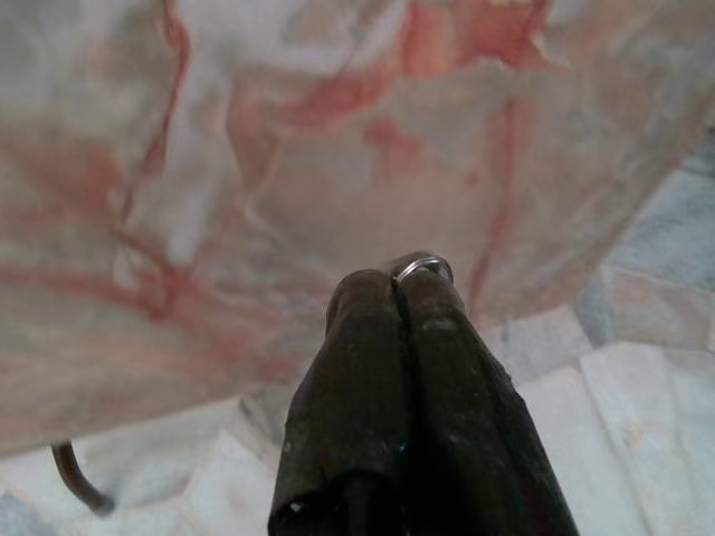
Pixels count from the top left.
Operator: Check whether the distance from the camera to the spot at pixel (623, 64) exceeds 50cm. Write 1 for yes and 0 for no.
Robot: 0
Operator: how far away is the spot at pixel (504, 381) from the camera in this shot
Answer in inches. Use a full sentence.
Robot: The camera sees the spot at pixel (504, 381) at a depth of 2.5in.
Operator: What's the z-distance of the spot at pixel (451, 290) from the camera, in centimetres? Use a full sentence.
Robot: The z-distance from the camera to the spot at pixel (451, 290) is 8.7cm.
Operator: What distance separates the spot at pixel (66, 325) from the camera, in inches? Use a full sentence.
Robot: The spot at pixel (66, 325) has a depth from the camera of 12.5in.
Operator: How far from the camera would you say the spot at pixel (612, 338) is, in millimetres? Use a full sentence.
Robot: The spot at pixel (612, 338) sits 809mm from the camera.
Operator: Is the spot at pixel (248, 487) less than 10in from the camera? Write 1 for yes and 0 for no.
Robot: 0
